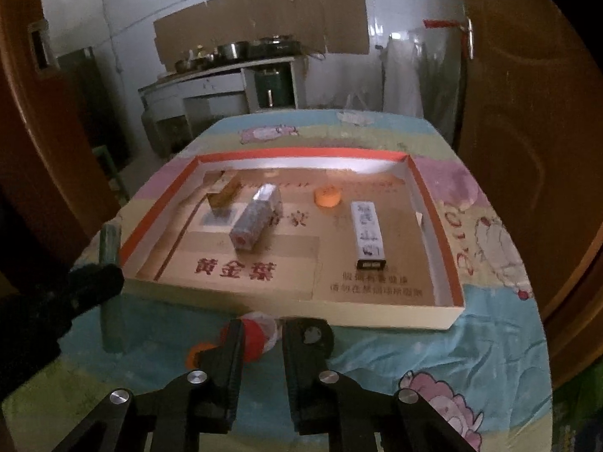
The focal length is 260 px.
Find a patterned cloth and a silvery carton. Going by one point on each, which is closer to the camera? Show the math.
Patterned cloth: pixel (416, 350), depth ≈ 15.1 cm
Silvery carton: pixel (255, 218), depth ≈ 24.2 cm
Depths: 15.1 < 24.2
Closer to the camera: patterned cloth
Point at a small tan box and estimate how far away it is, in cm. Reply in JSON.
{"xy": [224, 195], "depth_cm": 29.8}
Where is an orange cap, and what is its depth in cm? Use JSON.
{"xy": [328, 197], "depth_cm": 25.9}
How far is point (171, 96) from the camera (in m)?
1.542
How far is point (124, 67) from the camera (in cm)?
177.0
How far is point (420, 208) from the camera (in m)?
0.235
